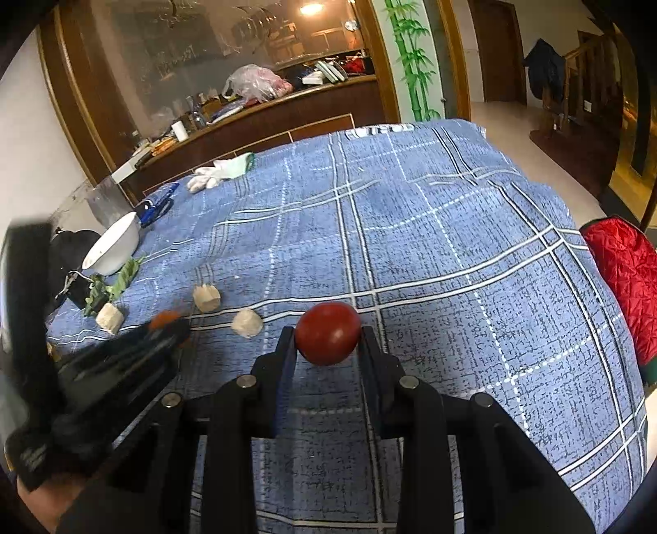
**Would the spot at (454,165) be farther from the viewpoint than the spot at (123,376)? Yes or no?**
Yes.

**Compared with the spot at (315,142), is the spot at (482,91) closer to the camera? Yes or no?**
No.

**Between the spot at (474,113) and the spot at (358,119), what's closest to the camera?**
spot at (358,119)

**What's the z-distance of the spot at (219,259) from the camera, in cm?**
26.1

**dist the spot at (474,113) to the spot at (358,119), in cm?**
297.5

